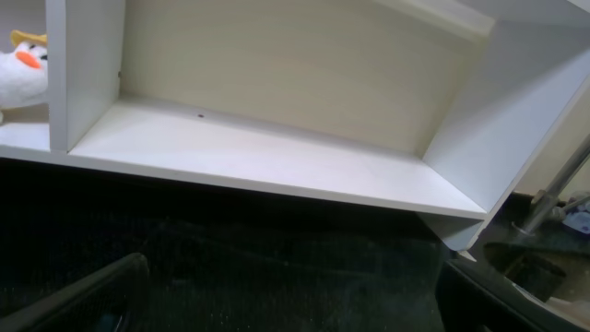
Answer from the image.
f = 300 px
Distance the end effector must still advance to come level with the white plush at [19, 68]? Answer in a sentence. The approach-axis offset between the TCP and the white plush at [19, 68] is 189 mm.
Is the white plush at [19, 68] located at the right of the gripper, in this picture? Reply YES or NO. NO.
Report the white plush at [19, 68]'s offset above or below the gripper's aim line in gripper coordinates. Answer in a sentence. In the tool frame, the vertical correction needed to align with the white plush at [19, 68] is 28 mm up.
